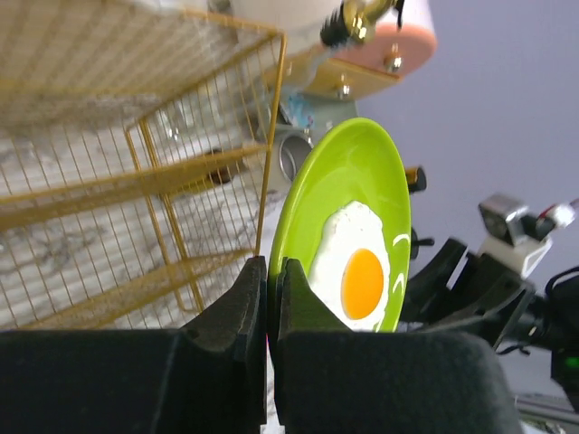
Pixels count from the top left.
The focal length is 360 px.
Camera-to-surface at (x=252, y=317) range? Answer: around 84 millimetres
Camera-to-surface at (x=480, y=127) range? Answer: around 648 millimetres
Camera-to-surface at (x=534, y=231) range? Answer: around 314 millimetres
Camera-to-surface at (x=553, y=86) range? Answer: around 565 millimetres
